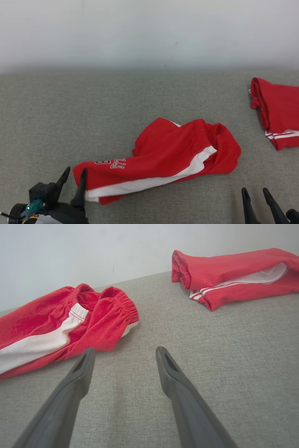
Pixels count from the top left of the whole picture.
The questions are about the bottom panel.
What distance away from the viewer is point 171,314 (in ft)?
0.757

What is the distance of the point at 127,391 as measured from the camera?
5.90 inches

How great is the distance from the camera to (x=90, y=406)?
5.62 inches

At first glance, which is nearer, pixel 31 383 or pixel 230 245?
pixel 31 383

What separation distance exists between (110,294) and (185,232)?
42.4 centimetres

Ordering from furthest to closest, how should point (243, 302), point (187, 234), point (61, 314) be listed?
point (187, 234) > point (243, 302) > point (61, 314)

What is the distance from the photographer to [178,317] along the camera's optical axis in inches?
8.75

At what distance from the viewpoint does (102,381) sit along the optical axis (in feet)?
0.529

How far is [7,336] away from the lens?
0.174 meters

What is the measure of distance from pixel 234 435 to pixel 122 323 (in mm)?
145

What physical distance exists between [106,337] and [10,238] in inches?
24.53

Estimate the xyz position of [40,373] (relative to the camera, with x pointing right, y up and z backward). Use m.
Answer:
(-0.143, -0.048, -0.181)

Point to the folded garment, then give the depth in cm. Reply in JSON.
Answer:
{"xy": [242, 271], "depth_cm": 23.3}

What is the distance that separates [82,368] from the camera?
85 mm

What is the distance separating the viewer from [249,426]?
0.117 meters

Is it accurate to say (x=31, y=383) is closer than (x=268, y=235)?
Yes

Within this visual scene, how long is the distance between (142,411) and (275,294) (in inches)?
9.37

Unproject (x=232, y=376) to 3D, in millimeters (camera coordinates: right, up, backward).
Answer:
(78, -38, -149)
